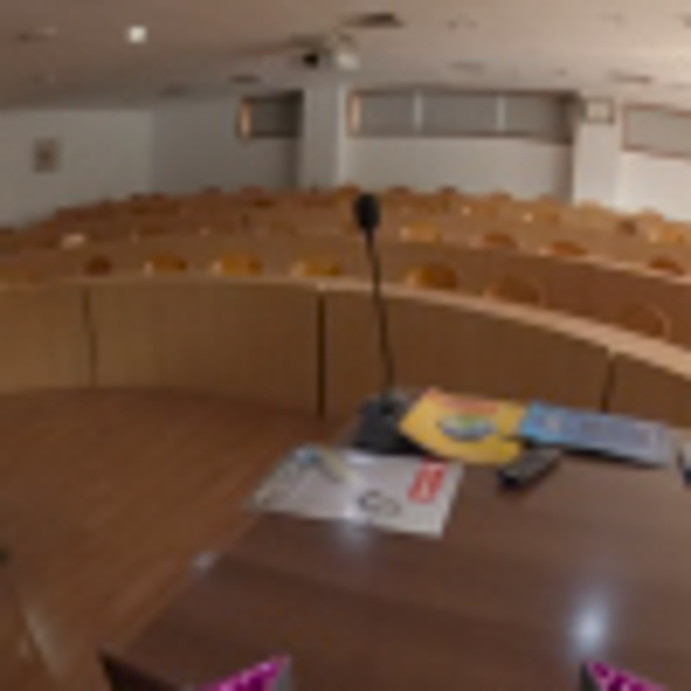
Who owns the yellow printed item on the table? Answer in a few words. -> Can't tell from the photo.
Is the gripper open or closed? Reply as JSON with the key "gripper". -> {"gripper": "open"}
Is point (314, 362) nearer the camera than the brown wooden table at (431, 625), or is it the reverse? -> brown wooden table at (431, 625)
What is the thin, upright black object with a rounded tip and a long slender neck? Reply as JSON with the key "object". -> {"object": "gooseneck microphone"}
